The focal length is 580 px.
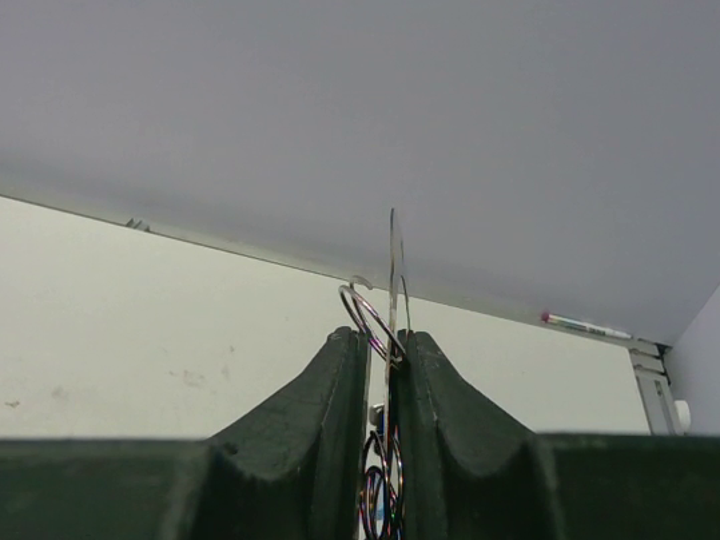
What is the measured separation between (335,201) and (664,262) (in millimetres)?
425

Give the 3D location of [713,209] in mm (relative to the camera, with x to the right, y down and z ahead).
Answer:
(417, -72, 656)

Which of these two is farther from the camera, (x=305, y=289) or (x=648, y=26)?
(x=305, y=289)

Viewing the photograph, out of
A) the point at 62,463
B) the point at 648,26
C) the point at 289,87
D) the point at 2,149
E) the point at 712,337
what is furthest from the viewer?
the point at 2,149

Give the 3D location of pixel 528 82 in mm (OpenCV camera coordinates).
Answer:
(180, -200, 605)

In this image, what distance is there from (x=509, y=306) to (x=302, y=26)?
1.472 ft

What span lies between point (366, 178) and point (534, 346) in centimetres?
30.2

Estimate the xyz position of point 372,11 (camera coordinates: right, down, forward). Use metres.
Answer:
(0.013, -0.265, 0.589)

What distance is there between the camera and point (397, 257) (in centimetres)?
78.1

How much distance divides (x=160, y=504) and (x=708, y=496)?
0.030 metres

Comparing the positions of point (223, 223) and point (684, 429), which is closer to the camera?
point (684, 429)

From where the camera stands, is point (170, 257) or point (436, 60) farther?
point (170, 257)

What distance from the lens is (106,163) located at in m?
0.770

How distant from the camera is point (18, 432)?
53.1cm

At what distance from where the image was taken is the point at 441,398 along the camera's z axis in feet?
0.301

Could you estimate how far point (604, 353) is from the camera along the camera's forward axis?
0.746 m

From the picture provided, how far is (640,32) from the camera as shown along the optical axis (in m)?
0.555

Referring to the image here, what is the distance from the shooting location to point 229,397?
59.8 cm

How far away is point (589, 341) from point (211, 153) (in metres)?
0.548

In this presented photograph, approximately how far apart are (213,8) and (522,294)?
51.8cm

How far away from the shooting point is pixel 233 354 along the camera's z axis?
2.100 ft

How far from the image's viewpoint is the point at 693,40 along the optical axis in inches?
21.64

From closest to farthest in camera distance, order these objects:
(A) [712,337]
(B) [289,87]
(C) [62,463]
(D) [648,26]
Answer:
(C) [62,463], (D) [648,26], (B) [289,87], (A) [712,337]
